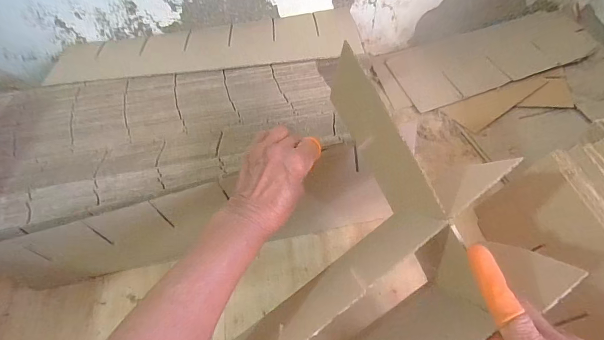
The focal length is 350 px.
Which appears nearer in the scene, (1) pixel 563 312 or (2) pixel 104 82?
(1) pixel 563 312

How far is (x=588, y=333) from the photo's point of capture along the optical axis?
38.0 centimetres

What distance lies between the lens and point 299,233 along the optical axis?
52.7 centimetres

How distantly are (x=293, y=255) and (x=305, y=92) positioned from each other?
9.75 inches

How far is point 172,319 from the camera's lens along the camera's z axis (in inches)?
9.86

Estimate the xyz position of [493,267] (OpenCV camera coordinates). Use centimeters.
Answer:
(13.7, 6.9, 25.2)

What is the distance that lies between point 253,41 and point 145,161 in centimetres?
30.4

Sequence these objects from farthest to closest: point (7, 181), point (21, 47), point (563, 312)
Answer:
1. point (21, 47)
2. point (7, 181)
3. point (563, 312)

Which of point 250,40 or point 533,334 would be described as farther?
point 250,40

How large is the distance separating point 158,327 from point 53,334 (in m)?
0.34

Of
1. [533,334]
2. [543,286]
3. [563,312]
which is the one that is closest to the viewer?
[533,334]

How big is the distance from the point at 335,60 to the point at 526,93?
36.3 cm

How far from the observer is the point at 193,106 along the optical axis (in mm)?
543

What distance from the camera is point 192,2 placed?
643mm

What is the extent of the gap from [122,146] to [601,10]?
0.92m

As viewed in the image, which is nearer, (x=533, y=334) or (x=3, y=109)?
(x=533, y=334)

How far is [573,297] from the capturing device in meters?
0.40

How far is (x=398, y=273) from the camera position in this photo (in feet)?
1.58

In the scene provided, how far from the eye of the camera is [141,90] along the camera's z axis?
0.57 m

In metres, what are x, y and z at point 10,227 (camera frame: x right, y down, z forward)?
(-0.349, 0.068, 0.417)

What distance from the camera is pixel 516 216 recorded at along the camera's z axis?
0.47m

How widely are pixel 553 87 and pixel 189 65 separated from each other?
0.66 meters

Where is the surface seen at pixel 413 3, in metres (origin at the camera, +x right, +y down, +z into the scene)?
(0.228, -0.341, 0.715)
